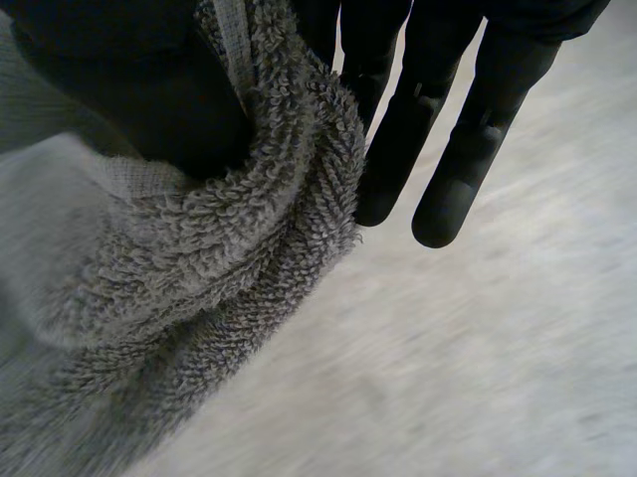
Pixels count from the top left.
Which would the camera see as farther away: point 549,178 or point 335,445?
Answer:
point 549,178
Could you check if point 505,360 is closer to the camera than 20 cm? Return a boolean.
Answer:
false
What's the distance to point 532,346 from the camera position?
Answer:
~59.6 cm
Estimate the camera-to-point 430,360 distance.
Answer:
~56.4 cm
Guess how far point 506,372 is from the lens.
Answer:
~57.3 cm
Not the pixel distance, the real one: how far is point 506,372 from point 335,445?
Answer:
~27.1 cm
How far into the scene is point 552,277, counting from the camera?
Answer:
~63.1 cm
